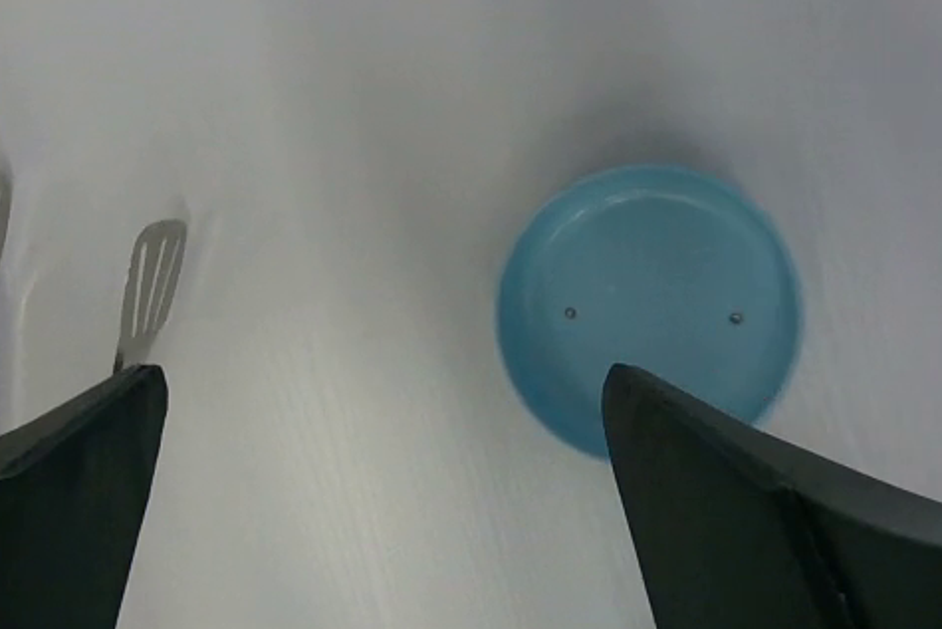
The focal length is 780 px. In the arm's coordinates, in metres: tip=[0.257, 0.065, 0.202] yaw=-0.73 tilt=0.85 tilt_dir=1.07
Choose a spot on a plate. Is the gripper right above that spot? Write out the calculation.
Plate: at (653, 268)
Spot straight below the gripper: (493, 311)
Gap right in the image ≈ 0.063 m
Gap up in the image ≈ 0.017 m
Image right, in the arm's axes = (cos(yaw), sin(yaw)) = (cos(-0.73), sin(-0.73)) = (0.745, -0.667)
Image up, in the arm's axes = (-sin(yaw), cos(yaw)) = (0.667, 0.745)
Move = gap right × image right + gap up × image up = 0.063 × (0.745, -0.667) + 0.017 × (0.667, 0.745) = (0.058, -0.029) m
New position = tip + move = (0.257, 0.065) + (0.058, -0.029) = (0.315, 0.036) m
Distance to move = √(0.058² + (-0.029)²) = 0.065 m
Lined up (within 0.02 m)? 0.065 ≥ 0.02, so no
